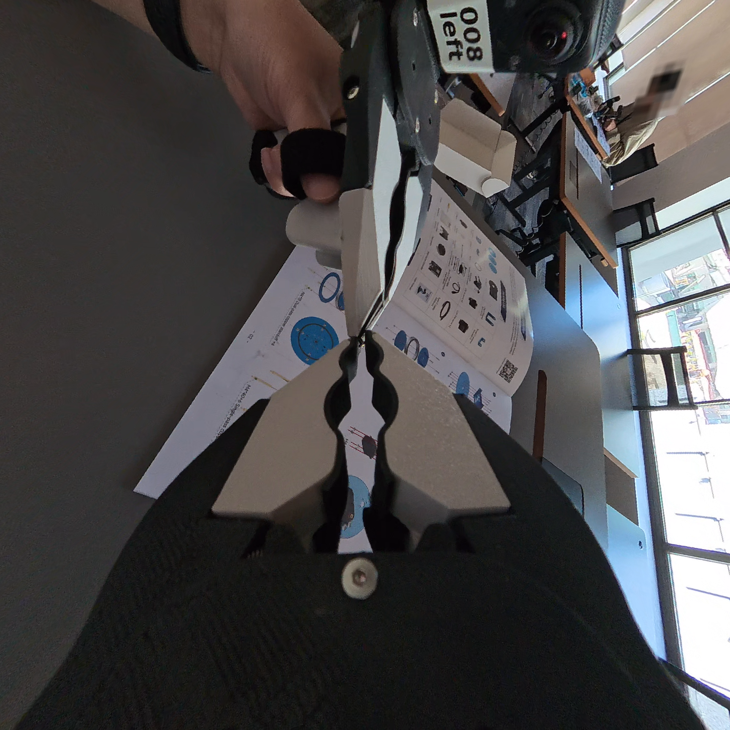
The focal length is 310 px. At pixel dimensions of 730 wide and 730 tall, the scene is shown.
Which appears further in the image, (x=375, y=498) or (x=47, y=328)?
(x=375, y=498)

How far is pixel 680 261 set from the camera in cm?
354.3

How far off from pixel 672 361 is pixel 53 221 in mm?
2586

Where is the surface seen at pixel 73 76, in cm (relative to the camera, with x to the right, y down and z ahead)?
(-17.5, -17.3, 18.4)

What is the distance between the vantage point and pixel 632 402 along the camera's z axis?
70.58 inches

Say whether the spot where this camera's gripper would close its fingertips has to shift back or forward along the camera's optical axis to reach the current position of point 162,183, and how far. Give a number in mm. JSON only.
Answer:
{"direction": "forward", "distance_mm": 45}

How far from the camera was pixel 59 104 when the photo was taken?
0.177 metres

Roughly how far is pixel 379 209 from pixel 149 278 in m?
0.142

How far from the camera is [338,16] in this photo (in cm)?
143.4

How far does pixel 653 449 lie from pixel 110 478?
3.929 metres

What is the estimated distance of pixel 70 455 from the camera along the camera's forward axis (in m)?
0.145

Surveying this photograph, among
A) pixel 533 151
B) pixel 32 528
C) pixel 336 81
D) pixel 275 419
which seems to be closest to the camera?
pixel 275 419

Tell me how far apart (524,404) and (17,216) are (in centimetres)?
44.5

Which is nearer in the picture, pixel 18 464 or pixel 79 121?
pixel 18 464

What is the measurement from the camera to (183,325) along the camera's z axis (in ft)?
0.609

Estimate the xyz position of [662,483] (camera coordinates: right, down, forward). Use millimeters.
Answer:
(2599, 1031, 2675)

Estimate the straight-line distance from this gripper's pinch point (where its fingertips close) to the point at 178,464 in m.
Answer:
0.122

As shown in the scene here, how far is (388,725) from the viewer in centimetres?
3.7

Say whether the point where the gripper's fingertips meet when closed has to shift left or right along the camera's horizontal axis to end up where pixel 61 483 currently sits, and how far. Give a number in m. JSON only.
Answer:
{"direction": "left", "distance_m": 0.138}

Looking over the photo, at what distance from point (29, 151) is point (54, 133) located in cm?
1.9

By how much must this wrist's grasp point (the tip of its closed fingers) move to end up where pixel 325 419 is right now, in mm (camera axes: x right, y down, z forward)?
(-10, 29, -66)

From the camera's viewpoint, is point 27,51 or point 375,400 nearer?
point 375,400

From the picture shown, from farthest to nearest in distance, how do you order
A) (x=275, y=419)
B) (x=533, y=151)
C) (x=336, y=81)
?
(x=533, y=151) → (x=336, y=81) → (x=275, y=419)

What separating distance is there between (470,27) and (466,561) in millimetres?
219

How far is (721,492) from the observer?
7.804ft

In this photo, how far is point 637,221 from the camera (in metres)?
2.426

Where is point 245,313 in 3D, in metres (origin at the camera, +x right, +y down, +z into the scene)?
(-0.081, -0.035, 0.208)
